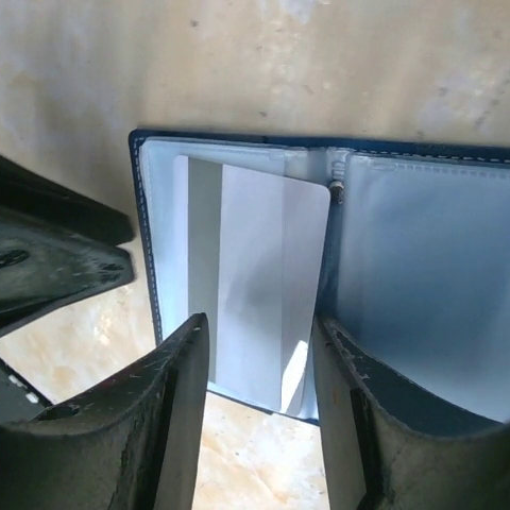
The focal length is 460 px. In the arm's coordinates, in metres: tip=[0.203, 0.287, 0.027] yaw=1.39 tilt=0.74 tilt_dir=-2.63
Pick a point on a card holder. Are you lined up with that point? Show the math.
Card holder: at (499, 252)
Spot straight below the gripper: (267, 316)
Gap right in the picture: about 0.065 m
Gap up in the picture: about 0.033 m
Picture right, in the arm's axes = (cos(yaw), sin(yaw)) = (cos(1.39), sin(1.39)) = (0.180, 0.984)
Picture up, in the arm's axes = (-sin(yaw), cos(yaw)) = (-0.984, 0.180)
Move = gap right * picture right + gap up * picture up = 0.065 * (0.180, 0.984) + 0.033 * (-0.984, 0.180) = (-0.021, 0.070) m
Goal = tip + move = (0.203, 0.287) + (-0.021, 0.070) = (0.182, 0.357) m
Length of the move = sqrt((-0.021)^2 + 0.070^2) = 0.073 m
Lined up (within 0.02 m)? 0.073 >= 0.02, so no
